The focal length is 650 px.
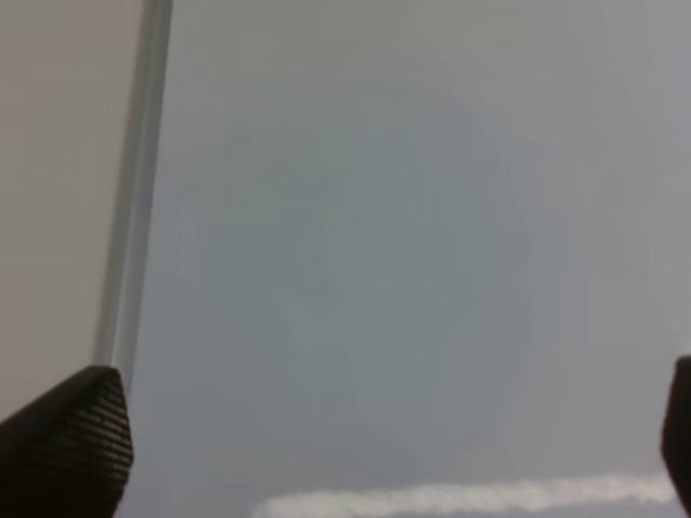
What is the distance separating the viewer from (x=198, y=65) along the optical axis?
1.583 ft

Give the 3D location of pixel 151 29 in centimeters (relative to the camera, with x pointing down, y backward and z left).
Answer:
(-16.9, -49.7, 14.4)

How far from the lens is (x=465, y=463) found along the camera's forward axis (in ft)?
1.18

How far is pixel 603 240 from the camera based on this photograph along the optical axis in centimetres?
43.9

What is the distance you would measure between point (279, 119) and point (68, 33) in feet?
0.53

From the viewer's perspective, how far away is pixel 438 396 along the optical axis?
0.38 metres

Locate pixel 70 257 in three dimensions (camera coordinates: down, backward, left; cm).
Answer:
(0.1, -41.1, 17.0)

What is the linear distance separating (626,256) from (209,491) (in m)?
0.30

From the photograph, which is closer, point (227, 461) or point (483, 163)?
point (227, 461)

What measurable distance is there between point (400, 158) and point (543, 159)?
100mm

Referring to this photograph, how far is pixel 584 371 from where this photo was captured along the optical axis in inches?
15.55

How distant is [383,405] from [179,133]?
23.4 cm

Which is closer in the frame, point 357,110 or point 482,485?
point 482,485

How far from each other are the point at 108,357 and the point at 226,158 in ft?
0.51

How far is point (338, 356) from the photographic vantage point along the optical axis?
39.0cm

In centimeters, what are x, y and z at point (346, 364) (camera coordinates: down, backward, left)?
(6.4, -38.8, -0.1)

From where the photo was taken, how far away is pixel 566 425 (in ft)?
1.23

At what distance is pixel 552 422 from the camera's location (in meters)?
0.38

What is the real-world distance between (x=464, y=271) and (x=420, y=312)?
0.139 ft

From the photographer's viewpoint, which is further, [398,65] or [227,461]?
[398,65]

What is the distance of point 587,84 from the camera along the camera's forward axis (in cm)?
48.2
